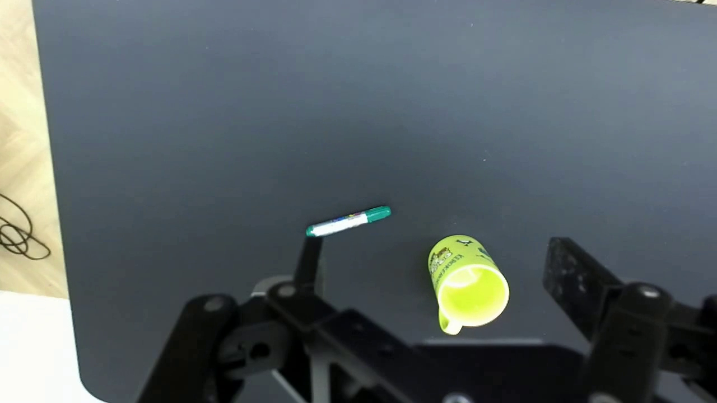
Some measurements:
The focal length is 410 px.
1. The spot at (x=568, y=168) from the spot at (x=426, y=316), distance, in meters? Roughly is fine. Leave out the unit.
0.29
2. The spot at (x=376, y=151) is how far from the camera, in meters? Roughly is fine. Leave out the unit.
0.54
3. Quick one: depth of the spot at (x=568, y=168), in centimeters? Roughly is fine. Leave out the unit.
55
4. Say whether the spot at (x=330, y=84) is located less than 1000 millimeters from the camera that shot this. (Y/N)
Y
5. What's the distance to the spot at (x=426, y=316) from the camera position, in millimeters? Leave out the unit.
625
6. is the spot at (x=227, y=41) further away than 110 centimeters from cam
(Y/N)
N
